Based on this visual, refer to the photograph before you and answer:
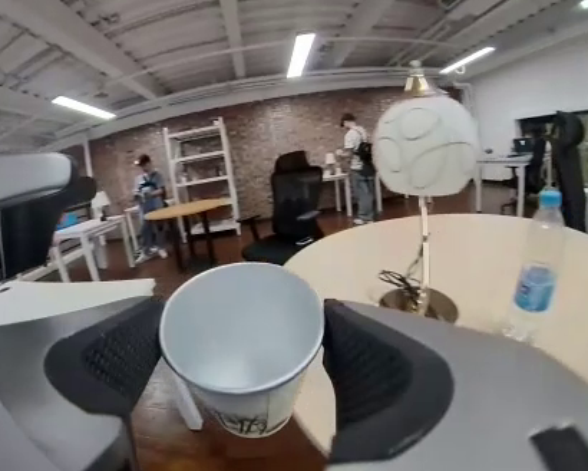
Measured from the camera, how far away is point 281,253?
1.594 meters

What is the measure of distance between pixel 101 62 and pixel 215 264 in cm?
284.4

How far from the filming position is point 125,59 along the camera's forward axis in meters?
1.654

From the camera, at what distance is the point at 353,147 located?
9.606 feet

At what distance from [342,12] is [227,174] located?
3.180 metres

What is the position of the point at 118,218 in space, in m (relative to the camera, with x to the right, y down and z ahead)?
(-2.296, -0.126, 2.264)

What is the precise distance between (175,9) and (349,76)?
3.421 meters

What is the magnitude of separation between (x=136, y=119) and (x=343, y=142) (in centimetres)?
428.3

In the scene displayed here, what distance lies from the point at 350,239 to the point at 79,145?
5575 millimetres

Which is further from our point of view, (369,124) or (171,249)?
(369,124)

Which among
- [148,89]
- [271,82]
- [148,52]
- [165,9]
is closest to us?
[165,9]

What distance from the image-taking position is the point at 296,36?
1.699m

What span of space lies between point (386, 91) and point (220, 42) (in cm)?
361.7

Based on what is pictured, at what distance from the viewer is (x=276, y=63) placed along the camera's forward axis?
3.075 metres

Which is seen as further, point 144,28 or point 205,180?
point 205,180

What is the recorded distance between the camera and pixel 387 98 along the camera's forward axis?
159.86 inches

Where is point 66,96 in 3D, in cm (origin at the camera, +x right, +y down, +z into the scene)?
(-269.8, -157.5, 132.8)

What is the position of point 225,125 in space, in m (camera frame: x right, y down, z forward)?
(-1.253, -2.085, 3.604)

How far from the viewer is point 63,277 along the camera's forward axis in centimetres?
173.2

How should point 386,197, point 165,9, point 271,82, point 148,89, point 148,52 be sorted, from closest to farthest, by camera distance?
point 165,9 → point 148,52 → point 148,89 → point 271,82 → point 386,197

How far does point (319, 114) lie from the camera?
12.741 ft

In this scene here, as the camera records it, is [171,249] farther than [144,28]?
Yes

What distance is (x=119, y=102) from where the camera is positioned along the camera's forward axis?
283.0cm
